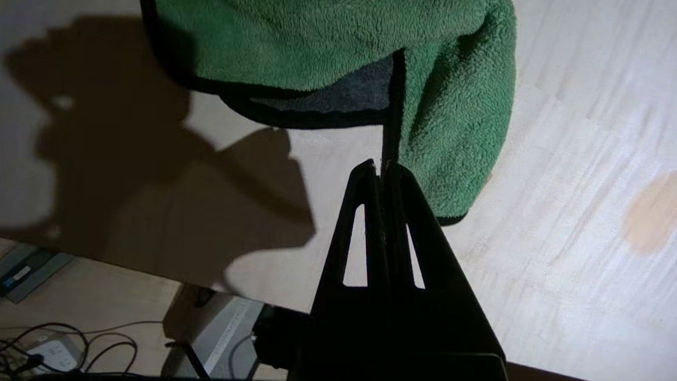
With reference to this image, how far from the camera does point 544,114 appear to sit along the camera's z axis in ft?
0.85

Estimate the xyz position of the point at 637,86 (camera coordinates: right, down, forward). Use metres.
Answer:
(0.225, -0.078, 0.276)

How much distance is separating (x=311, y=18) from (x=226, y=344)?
82.0 centimetres

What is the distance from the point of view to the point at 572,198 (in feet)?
0.94

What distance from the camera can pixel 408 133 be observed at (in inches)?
8.49

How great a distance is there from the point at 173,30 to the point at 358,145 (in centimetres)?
11.6

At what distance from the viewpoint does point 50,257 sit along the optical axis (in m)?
0.92

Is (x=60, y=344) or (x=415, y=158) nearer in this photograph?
(x=415, y=158)

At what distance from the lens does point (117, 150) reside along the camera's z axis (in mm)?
199

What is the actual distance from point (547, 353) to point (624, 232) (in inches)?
4.81

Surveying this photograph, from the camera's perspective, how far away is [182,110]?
201 millimetres

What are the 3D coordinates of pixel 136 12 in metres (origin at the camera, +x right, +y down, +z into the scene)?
(-0.099, -0.087, 0.185)

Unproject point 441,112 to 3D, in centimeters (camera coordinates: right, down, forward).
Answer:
(5.4, -4.1, 19.6)

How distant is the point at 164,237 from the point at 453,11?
0.633 ft

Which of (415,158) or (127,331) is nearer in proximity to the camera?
(415,158)

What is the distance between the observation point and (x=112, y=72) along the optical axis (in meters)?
0.19

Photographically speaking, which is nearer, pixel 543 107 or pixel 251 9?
pixel 251 9

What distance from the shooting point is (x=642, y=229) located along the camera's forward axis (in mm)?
315

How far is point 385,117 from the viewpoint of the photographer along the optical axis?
0.23 metres

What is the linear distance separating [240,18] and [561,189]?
0.25 meters

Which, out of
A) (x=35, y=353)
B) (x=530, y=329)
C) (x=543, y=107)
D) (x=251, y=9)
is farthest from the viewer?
(x=35, y=353)

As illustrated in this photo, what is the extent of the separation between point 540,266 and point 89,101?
12.63 inches

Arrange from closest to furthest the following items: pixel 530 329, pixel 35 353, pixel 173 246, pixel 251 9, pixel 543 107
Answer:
pixel 251 9
pixel 173 246
pixel 543 107
pixel 530 329
pixel 35 353
